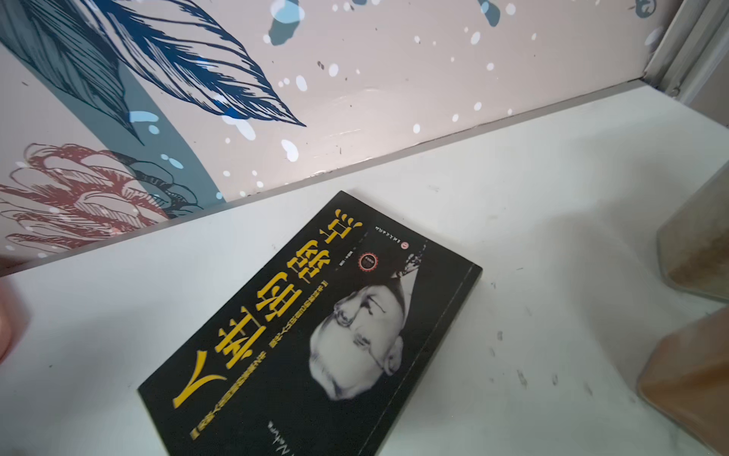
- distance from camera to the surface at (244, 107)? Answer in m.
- Roughly 0.310 metres.
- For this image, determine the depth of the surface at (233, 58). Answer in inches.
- Depth: 11.0 inches.
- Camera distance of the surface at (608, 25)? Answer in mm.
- Looks like 325 millimetres.
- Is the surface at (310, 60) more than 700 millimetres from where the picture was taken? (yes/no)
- No
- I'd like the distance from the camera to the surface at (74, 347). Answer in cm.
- Looks like 24.7 centimetres.
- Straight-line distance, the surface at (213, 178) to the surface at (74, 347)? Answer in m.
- 0.215 metres
